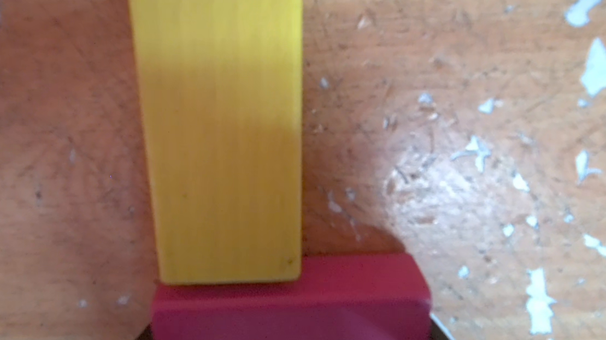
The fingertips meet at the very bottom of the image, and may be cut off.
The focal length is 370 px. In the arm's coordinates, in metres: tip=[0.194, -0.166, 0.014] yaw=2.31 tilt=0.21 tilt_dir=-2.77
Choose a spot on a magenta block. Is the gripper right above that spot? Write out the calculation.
Magenta block: at (286, 336)
Spot straight below the gripper: (290, 335)
Gap right in the picture ≈ -0.001 m
Gap up in the picture ≈ 0.013 m
Picture right, in the arm's axes = (cos(yaw), sin(yaw)) = (cos(2.31), sin(2.31)) = (-0.674, 0.739)
Picture up, in the arm's axes = (-sin(yaw), cos(yaw)) = (-0.739, -0.674)
Move = gap right * picture right + gap up * picture up = -0.001 * (-0.674, 0.739) + 0.013 * (-0.739, -0.674) = (-0.009, -0.010) m
Goal = tip + move = (0.194, -0.166) + (-0.009, -0.010) = (0.185, -0.176) m
Length of the move = sqrt((-0.009)^2 + (-0.010)^2) = 0.013 m
Lined up (within 0.02 m)? 0.013 < 0.02, so yes
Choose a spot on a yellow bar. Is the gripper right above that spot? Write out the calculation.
Yellow bar: at (218, 36)
Spot straight below the gripper: (290, 335)
Gap right in the picture ≈ -0.012 m
Gap up in the picture ≈ 0.072 m
Picture right, in the arm's axes = (cos(yaw), sin(yaw)) = (cos(2.31), sin(2.31)) = (-0.674, 0.739)
Picture up, in the arm's axes = (-sin(yaw), cos(yaw)) = (-0.739, -0.674)
Move = gap right * picture right + gap up * picture up = -0.012 * (-0.674, 0.739) + 0.072 * (-0.739, -0.674) = (-0.045, -0.057) m
Goal = tip + move = (0.194, -0.166) + (-0.045, -0.057) = (0.149, -0.223) m
Length of the move = sqrt((-0.045)^2 + (-0.057)^2) = 0.073 m
Lined up (within 0.02 m)? 0.073 >= 0.02, so no
